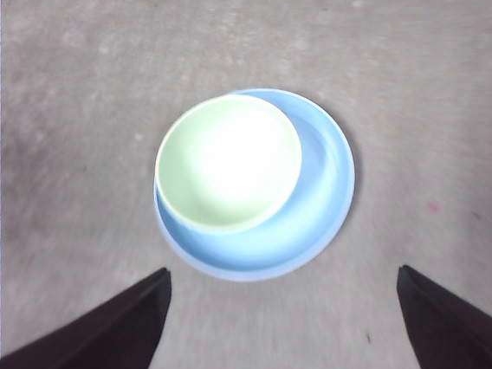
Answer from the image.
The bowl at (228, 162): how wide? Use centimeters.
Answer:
13.9 cm
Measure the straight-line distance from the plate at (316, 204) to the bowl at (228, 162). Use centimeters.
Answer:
10.9 cm
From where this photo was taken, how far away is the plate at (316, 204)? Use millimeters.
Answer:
389 mm
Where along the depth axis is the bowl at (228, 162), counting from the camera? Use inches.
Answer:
16.7 in
